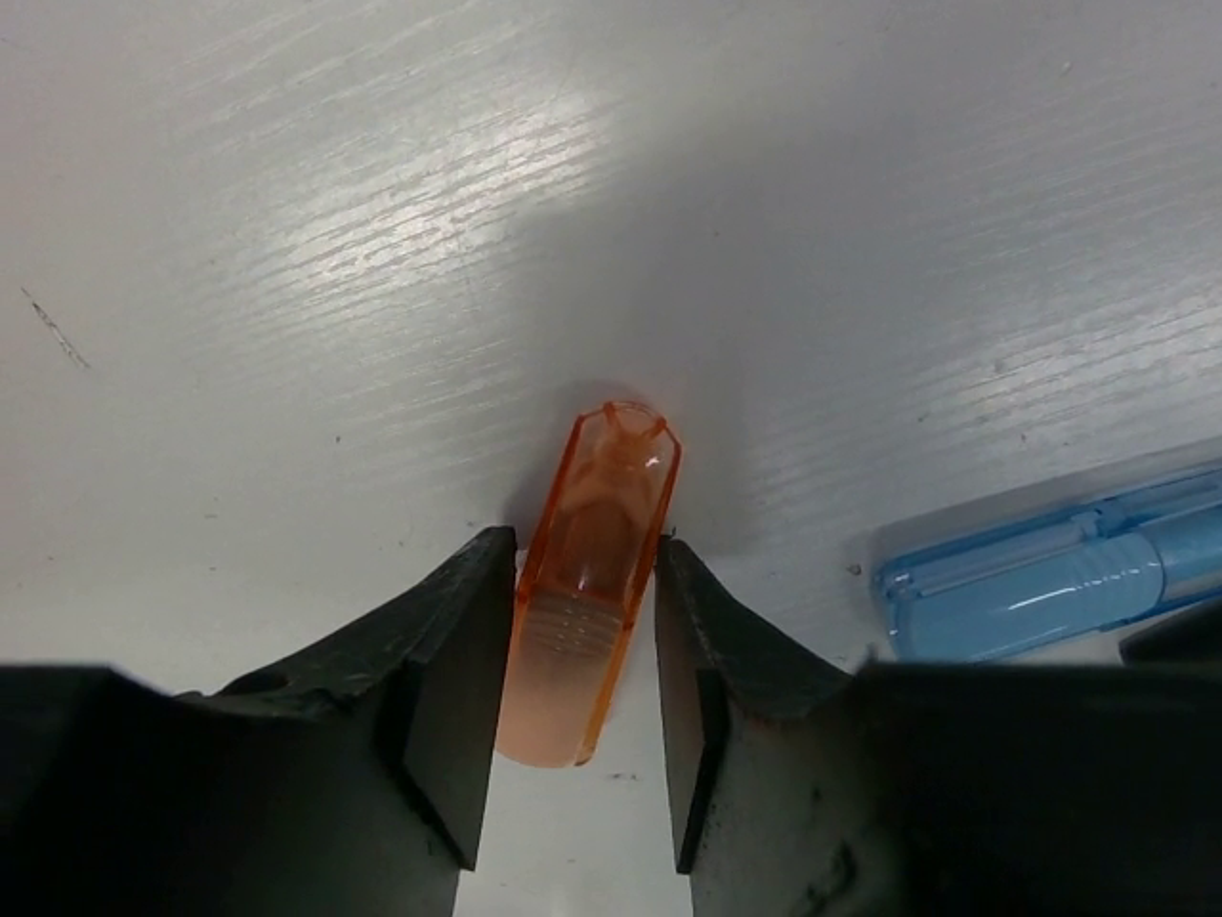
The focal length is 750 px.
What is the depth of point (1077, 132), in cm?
11.5
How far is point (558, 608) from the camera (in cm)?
14.5
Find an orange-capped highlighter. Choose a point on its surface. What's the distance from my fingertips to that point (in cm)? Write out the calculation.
Where the fingertips would meet: pixel (580, 549), depth ≈ 14.9 cm
Orange-capped highlighter: pixel (592, 553), depth ≈ 14.1 cm
Forward = object depth - fingertip depth = 14.1 - 14.9 = -0.8 cm
Right of the fingertips ≈ 0.3 cm
Down from the fingertips ≈ 0.0 cm
Total distance = √(forward² + right² + down²) = √((-0.8)² + 0.3² + 0.0²) = 0.9 cm
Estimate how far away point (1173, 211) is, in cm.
11.9
